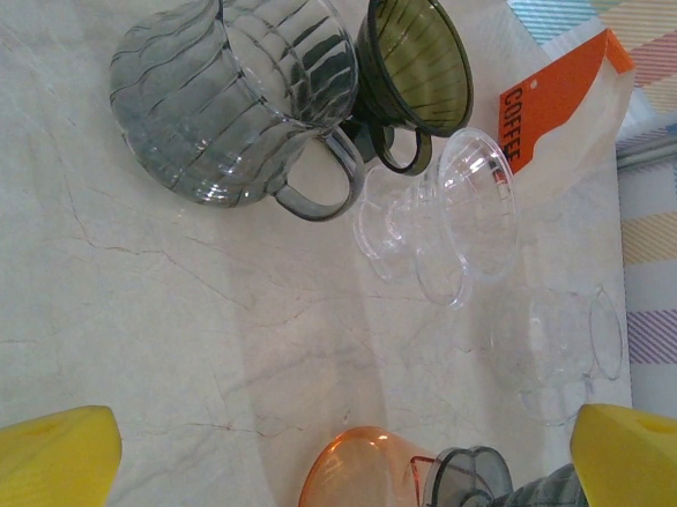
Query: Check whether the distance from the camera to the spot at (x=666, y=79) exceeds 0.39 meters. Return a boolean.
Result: true
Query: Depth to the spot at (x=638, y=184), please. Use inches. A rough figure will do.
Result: approximately 33 inches
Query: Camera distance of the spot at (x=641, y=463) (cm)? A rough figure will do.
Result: approximately 7 centimeters
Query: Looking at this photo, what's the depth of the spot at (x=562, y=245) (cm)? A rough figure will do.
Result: approximately 60 centimeters
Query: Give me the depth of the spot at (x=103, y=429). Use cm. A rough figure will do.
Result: approximately 9 centimeters
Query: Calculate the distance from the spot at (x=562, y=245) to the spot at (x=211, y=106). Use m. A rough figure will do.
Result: approximately 0.53 meters
